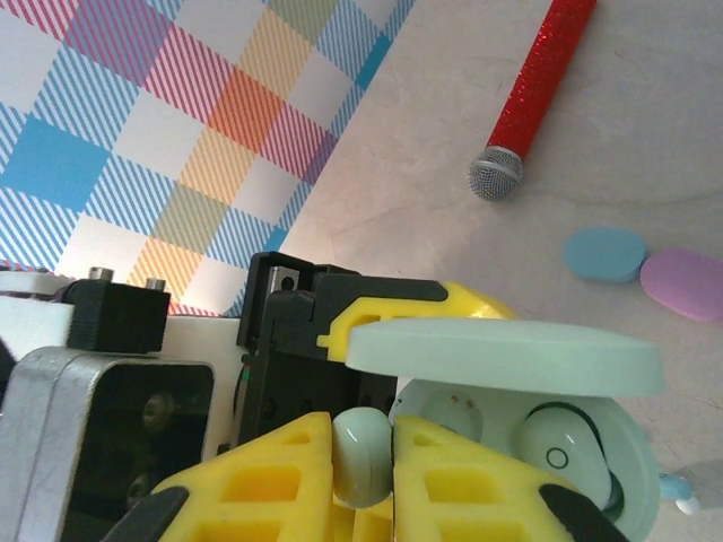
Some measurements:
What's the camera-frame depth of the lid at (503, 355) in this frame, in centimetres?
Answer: 7.1 centimetres
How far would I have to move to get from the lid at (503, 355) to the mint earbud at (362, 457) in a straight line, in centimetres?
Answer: 3.1 centimetres
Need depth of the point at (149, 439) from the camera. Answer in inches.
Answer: 3.8 inches
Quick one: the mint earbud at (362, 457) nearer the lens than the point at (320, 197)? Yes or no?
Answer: Yes
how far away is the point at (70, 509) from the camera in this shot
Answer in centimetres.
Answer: 8.1 centimetres
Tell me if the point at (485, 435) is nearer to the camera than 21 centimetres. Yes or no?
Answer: Yes
